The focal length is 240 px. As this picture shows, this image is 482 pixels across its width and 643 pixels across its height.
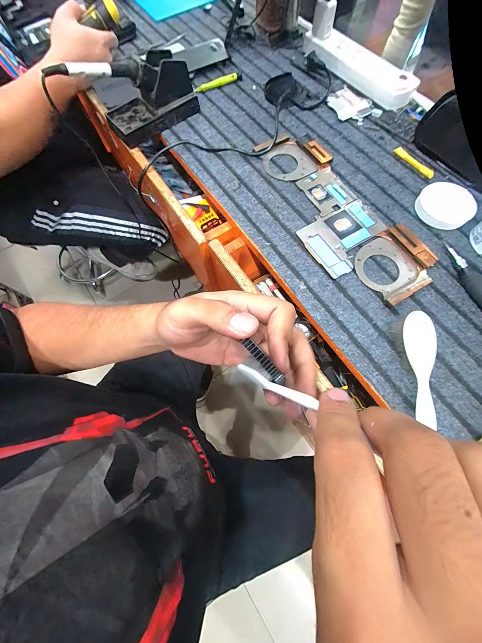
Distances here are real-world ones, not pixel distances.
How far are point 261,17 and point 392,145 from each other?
0.45m

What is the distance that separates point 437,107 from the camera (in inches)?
14.86

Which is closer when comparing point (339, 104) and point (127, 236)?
point (339, 104)

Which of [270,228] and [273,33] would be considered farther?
[273,33]

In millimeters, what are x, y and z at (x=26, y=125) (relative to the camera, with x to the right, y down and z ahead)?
(-422, -385, 480)

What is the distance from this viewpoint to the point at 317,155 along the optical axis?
423 millimetres

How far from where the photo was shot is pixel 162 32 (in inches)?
23.59

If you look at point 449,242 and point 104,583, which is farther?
point 449,242

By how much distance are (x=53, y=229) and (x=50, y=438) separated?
72.2 centimetres

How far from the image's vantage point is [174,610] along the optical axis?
21.9 cm

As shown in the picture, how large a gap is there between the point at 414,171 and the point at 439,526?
0.52 metres

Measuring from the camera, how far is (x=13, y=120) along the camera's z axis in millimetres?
466

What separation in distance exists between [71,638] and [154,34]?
103.1 centimetres

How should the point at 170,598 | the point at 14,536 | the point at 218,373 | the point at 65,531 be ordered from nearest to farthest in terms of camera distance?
the point at 14,536
the point at 65,531
the point at 170,598
the point at 218,373

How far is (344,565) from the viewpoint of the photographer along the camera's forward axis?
0.217 ft

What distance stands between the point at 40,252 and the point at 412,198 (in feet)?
5.62

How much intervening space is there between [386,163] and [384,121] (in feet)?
0.36

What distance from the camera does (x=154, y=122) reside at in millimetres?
453

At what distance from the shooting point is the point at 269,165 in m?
0.43

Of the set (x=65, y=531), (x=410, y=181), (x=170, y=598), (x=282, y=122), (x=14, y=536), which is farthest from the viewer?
(x=282, y=122)

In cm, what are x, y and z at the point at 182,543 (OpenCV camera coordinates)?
(-6.2, 23.6, 25.9)

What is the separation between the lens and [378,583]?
62 millimetres

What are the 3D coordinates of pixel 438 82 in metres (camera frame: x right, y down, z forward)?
(0.374, -0.452, 0.460)
